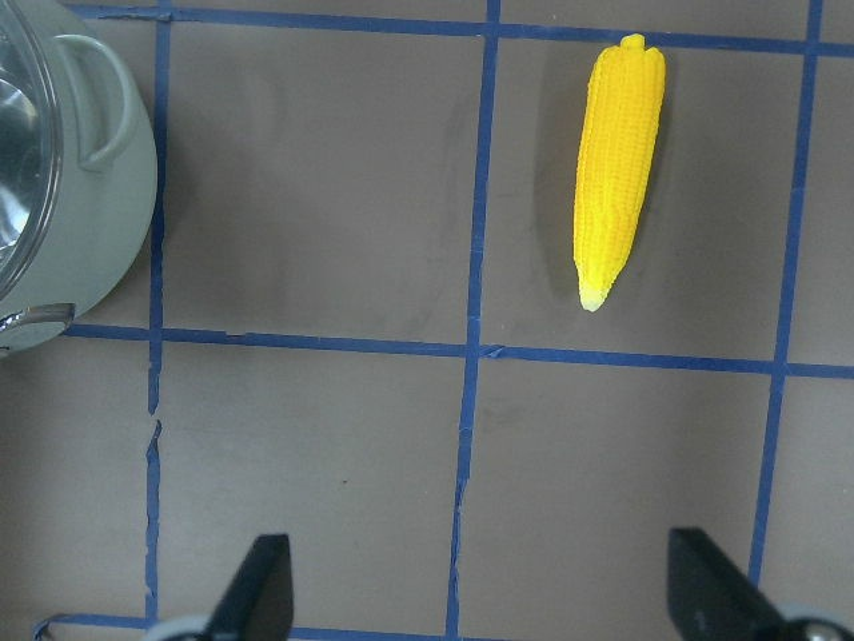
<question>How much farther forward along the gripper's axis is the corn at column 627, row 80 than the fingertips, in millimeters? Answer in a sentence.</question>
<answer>Measured along the approach axis, the fingertips are short of the corn at column 627, row 80 by 270 millimeters.</answer>
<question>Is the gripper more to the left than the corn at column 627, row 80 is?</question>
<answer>yep</answer>
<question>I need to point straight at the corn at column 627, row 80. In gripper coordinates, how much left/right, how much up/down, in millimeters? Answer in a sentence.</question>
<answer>In the tool frame, pointing the fingers straight at the corn at column 627, row 80 calls for a shift of 116 millimeters to the right and 190 millimeters up.</answer>
